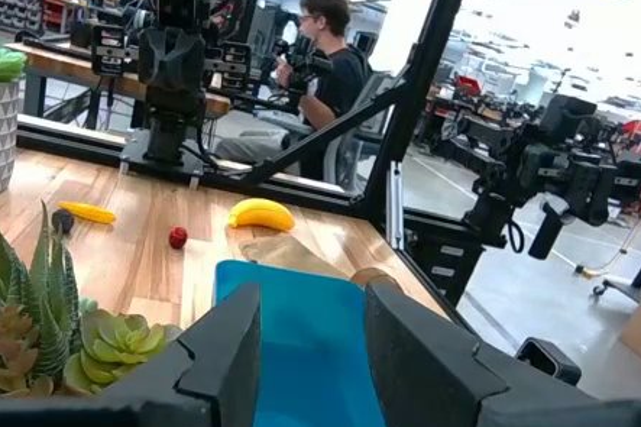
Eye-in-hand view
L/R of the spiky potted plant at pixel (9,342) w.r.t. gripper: left
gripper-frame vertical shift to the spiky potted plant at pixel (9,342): down 6.0 centimetres
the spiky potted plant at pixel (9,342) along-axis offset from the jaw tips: 7.3 centimetres
